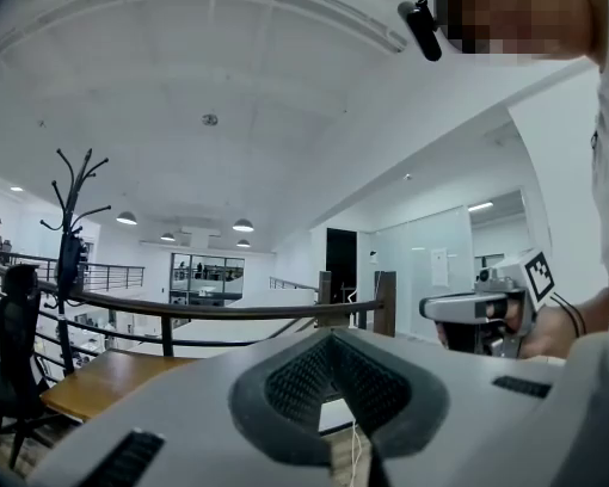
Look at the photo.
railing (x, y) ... (237, 313)
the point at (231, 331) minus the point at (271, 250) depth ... -5.4 m.
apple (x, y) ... No apple visible.
